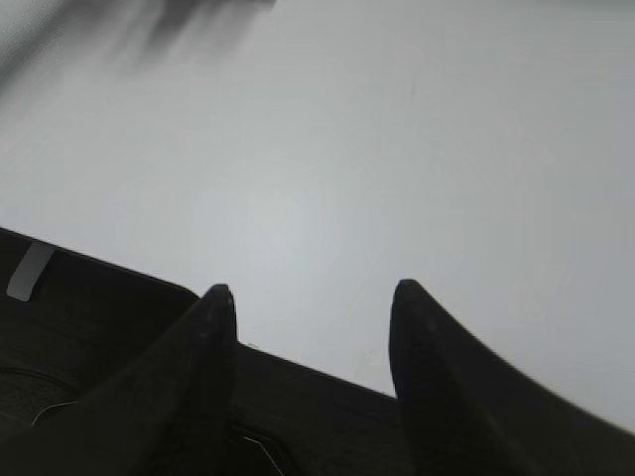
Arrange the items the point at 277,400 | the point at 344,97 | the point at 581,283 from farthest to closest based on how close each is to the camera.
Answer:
1. the point at 277,400
2. the point at 344,97
3. the point at 581,283

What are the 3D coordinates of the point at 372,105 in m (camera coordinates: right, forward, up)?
(0.042, 0.384, 0.090)

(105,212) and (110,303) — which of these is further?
(110,303)

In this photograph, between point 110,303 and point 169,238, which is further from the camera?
point 110,303

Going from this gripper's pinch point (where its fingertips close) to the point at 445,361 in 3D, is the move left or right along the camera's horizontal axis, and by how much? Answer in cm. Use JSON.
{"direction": "right", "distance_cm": 2.3}

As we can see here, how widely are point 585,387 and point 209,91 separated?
33.9 centimetres

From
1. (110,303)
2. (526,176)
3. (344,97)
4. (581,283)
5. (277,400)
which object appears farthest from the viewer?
(110,303)

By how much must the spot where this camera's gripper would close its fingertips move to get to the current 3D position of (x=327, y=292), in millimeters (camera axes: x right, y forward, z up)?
(7, 204, -23)

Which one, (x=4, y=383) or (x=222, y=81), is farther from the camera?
(x=4, y=383)

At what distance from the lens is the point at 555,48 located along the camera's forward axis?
0.40 m

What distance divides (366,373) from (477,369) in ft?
0.77

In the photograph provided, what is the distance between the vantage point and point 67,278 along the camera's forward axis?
104.8 centimetres

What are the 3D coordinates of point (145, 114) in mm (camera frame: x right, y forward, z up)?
(-140, 394, 85)

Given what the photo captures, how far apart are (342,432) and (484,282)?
2.146ft

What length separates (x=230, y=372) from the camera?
11.4 cm

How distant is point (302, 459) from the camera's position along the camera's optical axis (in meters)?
0.86

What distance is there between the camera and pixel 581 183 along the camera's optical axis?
34.6 centimetres

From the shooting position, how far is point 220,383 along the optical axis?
10.4cm

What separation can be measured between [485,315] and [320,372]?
4.37 inches

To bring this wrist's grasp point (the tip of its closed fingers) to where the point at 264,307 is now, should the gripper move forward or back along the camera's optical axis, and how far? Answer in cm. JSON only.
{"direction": "forward", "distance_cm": 20.3}

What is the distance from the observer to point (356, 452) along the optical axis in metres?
0.86

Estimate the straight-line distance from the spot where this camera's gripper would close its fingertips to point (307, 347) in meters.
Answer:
0.20

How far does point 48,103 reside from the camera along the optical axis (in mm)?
404

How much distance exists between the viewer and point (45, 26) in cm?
43.9

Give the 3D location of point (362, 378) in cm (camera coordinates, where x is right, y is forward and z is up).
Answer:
(2.7, 30.2, -9.8)

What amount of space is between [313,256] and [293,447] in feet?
2.14

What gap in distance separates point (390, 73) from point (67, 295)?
35.96 inches
